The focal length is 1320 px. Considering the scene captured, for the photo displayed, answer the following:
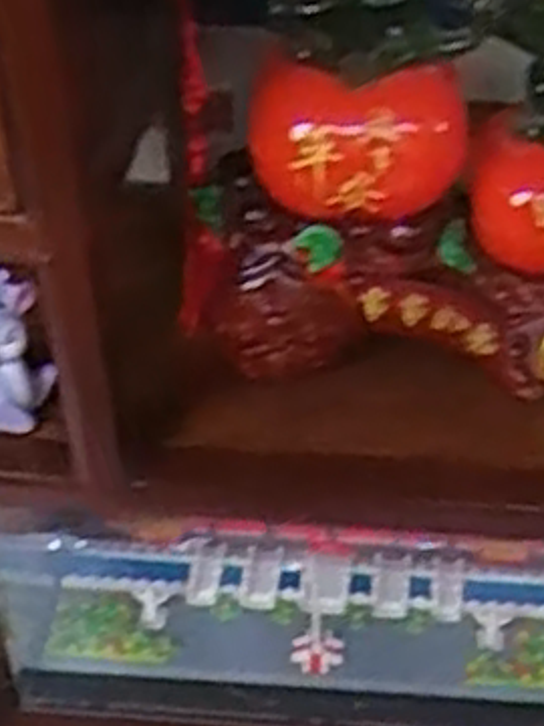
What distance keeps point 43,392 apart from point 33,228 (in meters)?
0.14

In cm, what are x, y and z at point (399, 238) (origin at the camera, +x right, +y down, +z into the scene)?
(6.5, -6.2, 67.5)

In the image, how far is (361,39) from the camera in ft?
2.09

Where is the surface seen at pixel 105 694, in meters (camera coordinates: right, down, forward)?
(-0.111, 0.220, 0.864)

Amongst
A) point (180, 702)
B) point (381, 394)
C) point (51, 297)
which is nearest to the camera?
point (51, 297)

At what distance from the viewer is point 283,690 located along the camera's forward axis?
853 millimetres

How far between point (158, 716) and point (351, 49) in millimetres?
447

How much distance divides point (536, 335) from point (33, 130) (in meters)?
0.29

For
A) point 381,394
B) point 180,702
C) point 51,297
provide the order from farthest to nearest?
point 180,702 > point 381,394 > point 51,297

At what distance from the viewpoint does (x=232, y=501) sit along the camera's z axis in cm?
68.1

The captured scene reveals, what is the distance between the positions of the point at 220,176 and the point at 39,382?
0.14 metres

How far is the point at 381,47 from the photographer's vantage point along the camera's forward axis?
0.64 m

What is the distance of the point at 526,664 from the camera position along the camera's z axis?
84.4 centimetres

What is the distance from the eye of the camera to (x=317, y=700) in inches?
33.35

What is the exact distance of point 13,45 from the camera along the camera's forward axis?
543 millimetres

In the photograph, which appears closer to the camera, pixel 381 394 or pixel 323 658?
pixel 381 394

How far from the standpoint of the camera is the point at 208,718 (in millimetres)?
852

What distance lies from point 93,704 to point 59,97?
44.7cm

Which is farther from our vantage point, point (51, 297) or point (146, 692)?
point (146, 692)

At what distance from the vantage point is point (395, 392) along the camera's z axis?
73.1 centimetres

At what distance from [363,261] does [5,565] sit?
368mm

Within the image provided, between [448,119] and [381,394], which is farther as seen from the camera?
[381,394]

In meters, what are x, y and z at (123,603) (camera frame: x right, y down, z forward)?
(-0.102, 0.166, 0.902)
